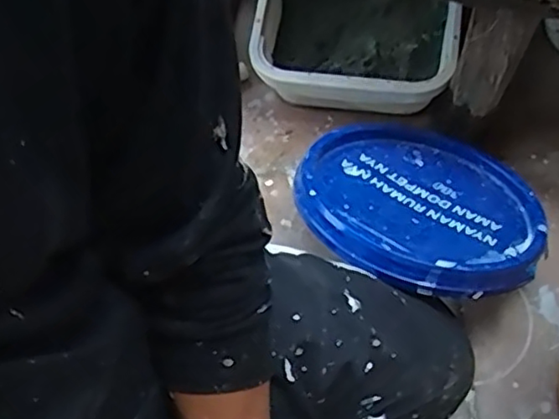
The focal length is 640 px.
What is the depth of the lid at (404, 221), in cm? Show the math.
Opposite edges: (302, 158), (541, 259)
Real span ≈ 31.8 cm
Span in pixels = √((541 − 302)² + (259 − 158)²) = 259 px
Depth = focal length × real span / span in pixels = 640 × 31.8 / 259 = 78.6 cm
